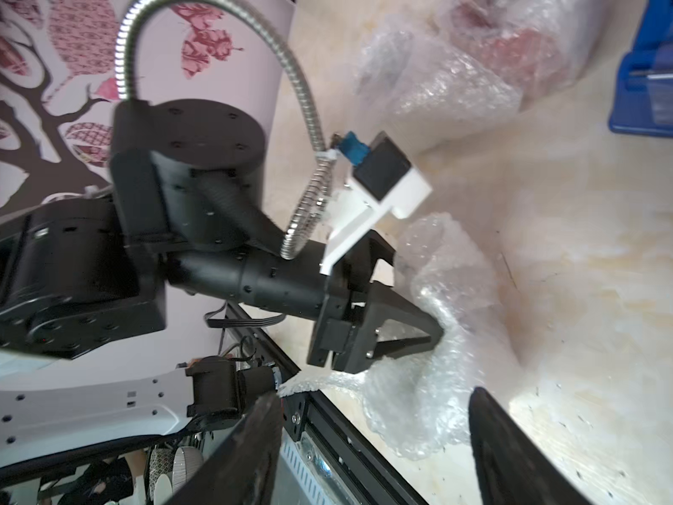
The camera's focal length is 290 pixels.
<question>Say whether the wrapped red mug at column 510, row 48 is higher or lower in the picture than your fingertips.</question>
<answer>higher</answer>
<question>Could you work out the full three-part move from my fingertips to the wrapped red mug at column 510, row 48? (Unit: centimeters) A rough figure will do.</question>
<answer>right 9, up 11, forward 17</answer>
